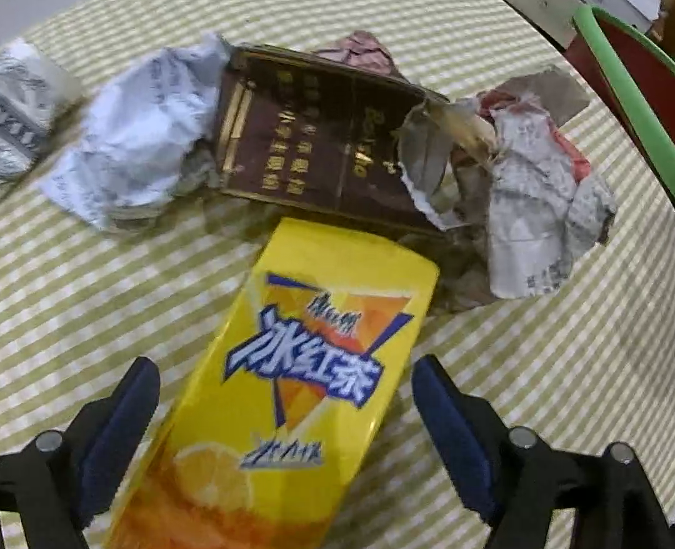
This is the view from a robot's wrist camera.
**depth of the spot at (521, 391)
[a] 0.075 m
[b] 0.037 m
[c] 0.313 m
[d] 0.153 m**
[d] 0.153 m

**How much extra depth does the spot at (370, 60) have over the spot at (152, 371)?
[a] 0.041 m
[b] 0.021 m
[c] 0.081 m**
[b] 0.021 m

**how about the spot at (50, 24), is it farther than 0.34 m from the camera
[a] Yes
[b] No**
[b] No

**distance camera the spot at (110, 548)
[a] 0.045 m
[b] 0.076 m
[c] 0.128 m**
[b] 0.076 m

